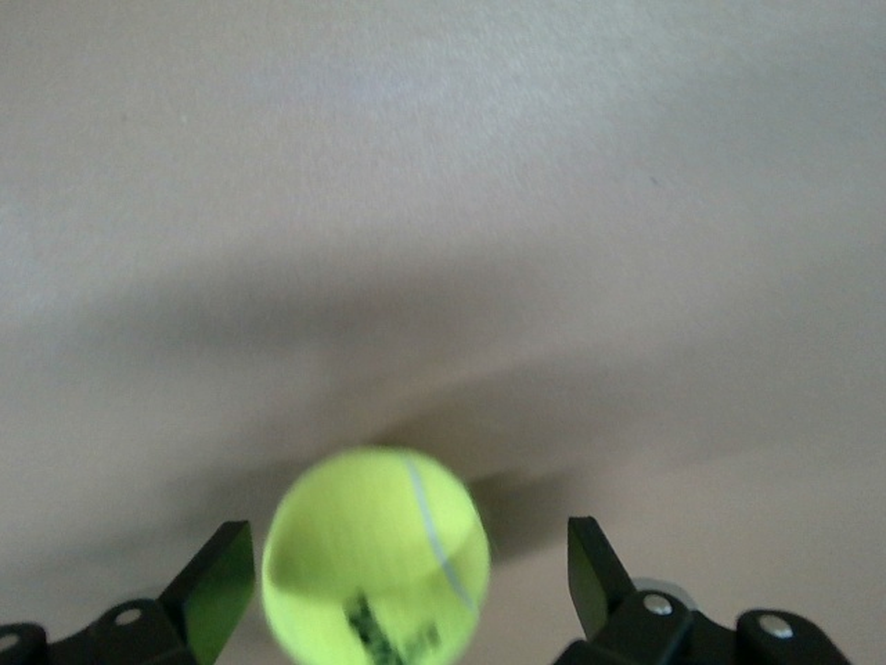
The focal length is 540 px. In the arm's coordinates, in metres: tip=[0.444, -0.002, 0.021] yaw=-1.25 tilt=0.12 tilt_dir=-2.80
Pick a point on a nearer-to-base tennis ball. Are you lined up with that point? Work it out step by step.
Nearer-to-base tennis ball: pixel (377, 557)
Spot straight below the gripper: (410, 529)
Error right in the picture ≈ -0.006 m
Error up in the picture ≈ 0.013 m (measured parallel to the ground, though from here the point appears below the landing spot)
Picture right, in the arm's axes = (cos(yaw), sin(yaw)) = (cos(-1.25), sin(-1.25)) = (0.315, -0.949)
Picture up, in the arm's axes = (-sin(yaw), cos(yaw)) = (0.949, 0.315)
Move = error right × picture right + error up × picture up = -0.006 × (0.315, -0.949) + 0.013 × (0.949, 0.315) = (0.010, 0.010) m
Target = tip + move = (0.444, -0.002) + (0.010, 0.010) = (0.454, 0.008) m
Distance to move = √(0.010² + 0.010²) = 0.014 m
Lined up (within 0.02 m)? 0.014 < 0.02, so yes
